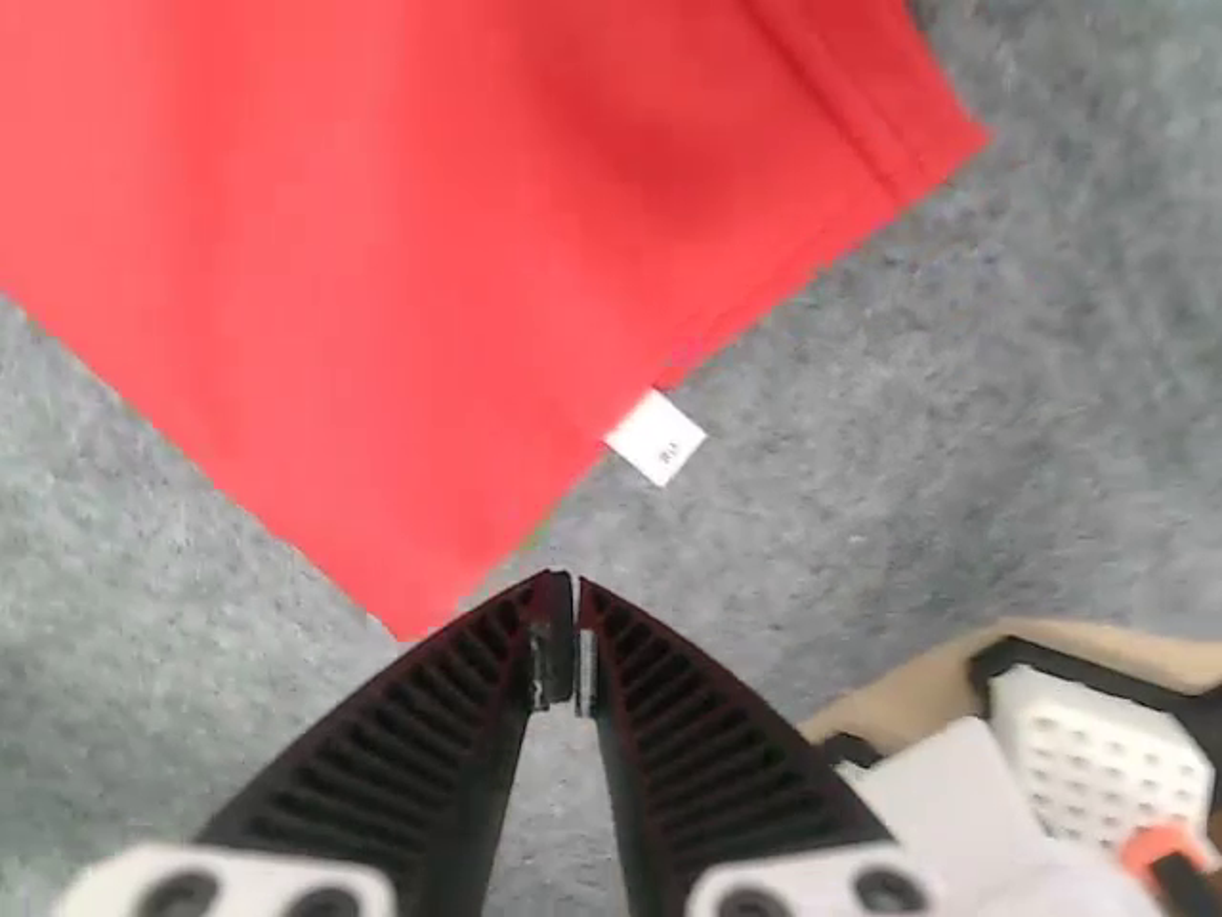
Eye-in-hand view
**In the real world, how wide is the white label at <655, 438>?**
About 1.9cm

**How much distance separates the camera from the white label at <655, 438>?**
About 20.7cm

